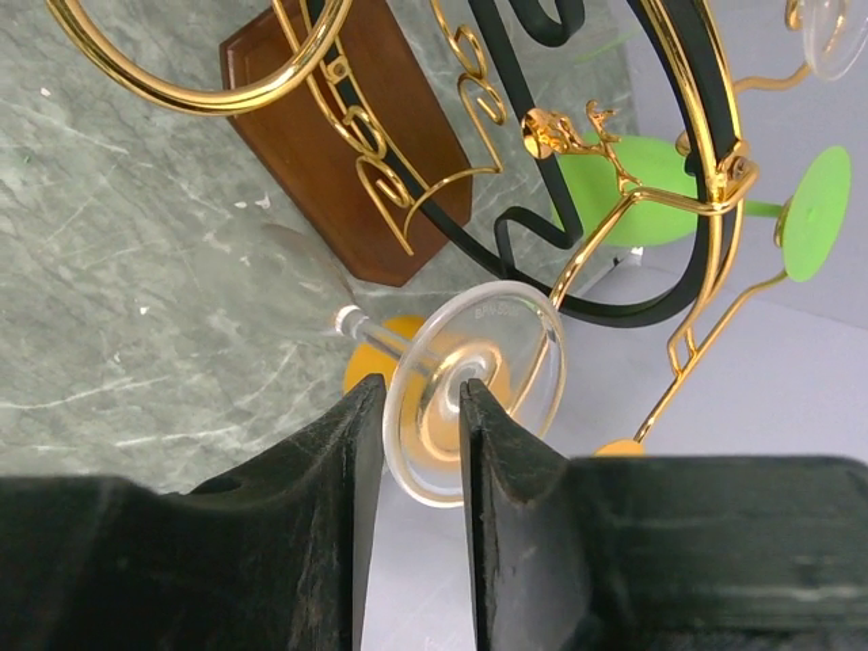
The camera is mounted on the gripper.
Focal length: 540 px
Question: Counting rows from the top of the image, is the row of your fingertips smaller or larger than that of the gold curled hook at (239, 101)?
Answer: larger

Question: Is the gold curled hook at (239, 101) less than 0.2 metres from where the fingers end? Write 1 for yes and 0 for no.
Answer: 1

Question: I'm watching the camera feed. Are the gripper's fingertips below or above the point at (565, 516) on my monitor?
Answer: above

